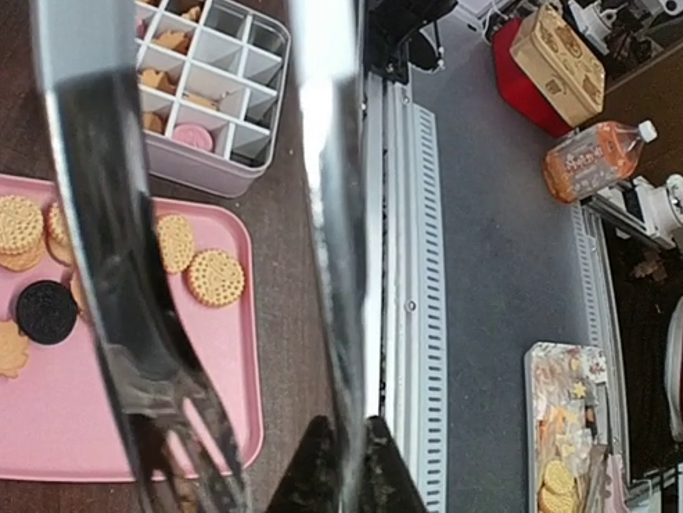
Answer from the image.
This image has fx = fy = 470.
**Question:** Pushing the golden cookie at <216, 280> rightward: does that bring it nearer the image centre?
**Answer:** yes

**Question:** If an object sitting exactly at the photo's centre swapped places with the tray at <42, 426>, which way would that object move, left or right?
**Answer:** left

